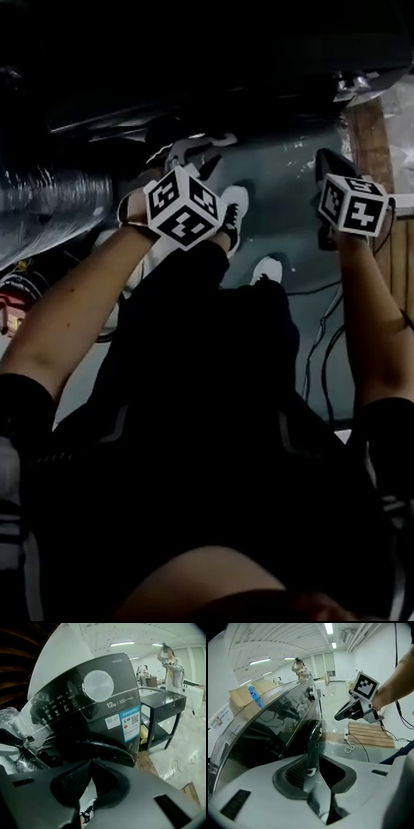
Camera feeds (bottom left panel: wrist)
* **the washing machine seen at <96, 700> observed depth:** 131 millimetres
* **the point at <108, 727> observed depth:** 184 millimetres
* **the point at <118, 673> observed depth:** 127 millimetres
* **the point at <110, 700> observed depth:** 152 millimetres
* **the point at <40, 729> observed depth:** 154 millimetres
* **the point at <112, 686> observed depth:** 125 millimetres
